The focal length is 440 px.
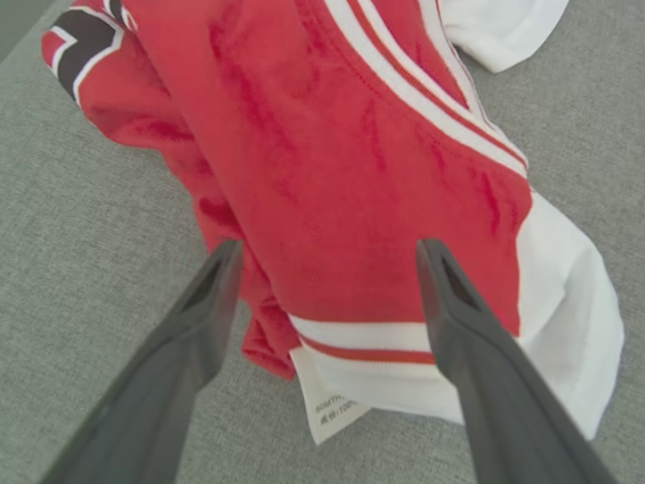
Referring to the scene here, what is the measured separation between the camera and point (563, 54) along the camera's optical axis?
18.9 cm

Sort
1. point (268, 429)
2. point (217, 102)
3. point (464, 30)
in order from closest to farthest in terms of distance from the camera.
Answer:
point (217, 102) < point (268, 429) < point (464, 30)

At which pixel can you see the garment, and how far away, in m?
[310, 121], 0.127 m

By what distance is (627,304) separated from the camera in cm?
16.6

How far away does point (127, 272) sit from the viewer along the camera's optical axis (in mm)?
164

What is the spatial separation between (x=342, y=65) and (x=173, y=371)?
0.105m

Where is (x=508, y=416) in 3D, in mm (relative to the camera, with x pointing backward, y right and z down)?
(-65, 27, 25)

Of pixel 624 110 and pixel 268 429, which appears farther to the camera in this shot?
pixel 624 110

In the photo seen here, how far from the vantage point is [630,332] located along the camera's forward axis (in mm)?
164

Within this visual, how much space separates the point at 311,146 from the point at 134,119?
62 mm

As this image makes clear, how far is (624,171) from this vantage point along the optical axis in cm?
17.8

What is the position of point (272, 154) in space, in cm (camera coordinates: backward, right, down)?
(-12.1, -1.4, -2.5)

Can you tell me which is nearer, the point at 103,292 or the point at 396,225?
the point at 396,225

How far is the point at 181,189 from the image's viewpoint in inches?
6.68

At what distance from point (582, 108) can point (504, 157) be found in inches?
2.76

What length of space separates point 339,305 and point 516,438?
0.062 m

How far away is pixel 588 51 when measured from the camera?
7.53 inches

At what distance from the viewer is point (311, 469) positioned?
154mm
